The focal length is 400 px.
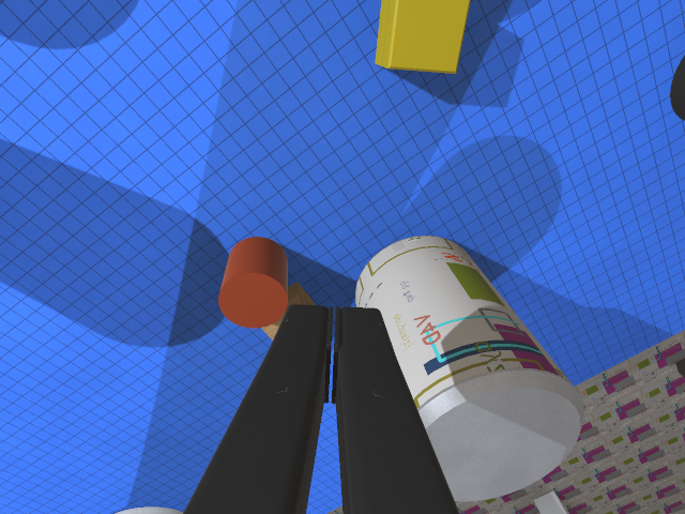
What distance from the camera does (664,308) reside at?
0.279m

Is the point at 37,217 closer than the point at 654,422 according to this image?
Yes

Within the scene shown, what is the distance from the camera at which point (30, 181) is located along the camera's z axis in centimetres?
18.7

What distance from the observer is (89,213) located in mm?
198

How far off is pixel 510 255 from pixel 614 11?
12.8cm

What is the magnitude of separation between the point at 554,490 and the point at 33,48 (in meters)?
2.023

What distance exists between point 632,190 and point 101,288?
0.304 meters

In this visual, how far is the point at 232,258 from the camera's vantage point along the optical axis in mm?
202

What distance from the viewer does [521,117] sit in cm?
20.0

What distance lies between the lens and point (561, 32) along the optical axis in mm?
183

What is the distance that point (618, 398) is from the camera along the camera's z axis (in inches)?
53.27

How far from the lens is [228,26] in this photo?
16.6cm

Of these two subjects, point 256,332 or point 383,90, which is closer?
point 383,90

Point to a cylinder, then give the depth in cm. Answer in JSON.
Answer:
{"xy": [255, 283], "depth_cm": 18.6}

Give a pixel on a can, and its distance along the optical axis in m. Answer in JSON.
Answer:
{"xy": [471, 368], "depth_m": 0.137}

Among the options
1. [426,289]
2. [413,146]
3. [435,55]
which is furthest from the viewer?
[413,146]

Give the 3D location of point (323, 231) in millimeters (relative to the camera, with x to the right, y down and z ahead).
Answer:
(-10, -14, 218)

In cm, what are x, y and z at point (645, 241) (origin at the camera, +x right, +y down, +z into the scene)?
(18.9, -1.0, 24.8)

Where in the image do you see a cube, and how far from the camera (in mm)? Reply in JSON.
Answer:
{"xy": [422, 34], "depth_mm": 151}

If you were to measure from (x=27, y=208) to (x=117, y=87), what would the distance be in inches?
3.04
